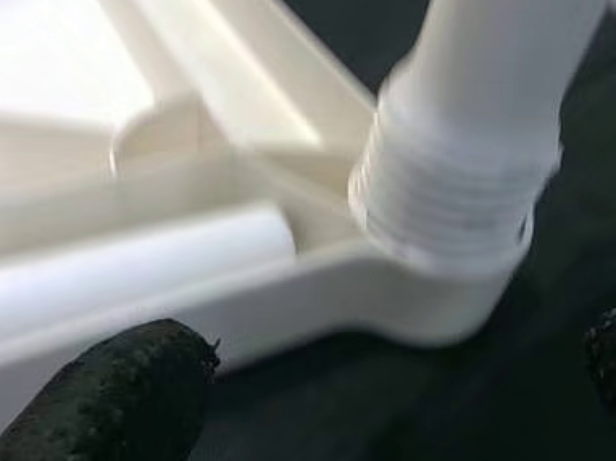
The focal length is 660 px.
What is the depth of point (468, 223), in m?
0.177
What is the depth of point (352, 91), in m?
0.233
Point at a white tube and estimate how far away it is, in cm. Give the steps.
Position in the image: (460, 160)
Opposite edges: (420, 36), (564, 90)
Span in the image = sqrt((564 - 420)^2 + (90 - 36)^2) = 154 px
Real span: about 3.7 cm
Distance from the camera = focal length * real span / span in the image = 660 * 3.7 / 154 = 15.9 cm
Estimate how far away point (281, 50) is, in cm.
26.6
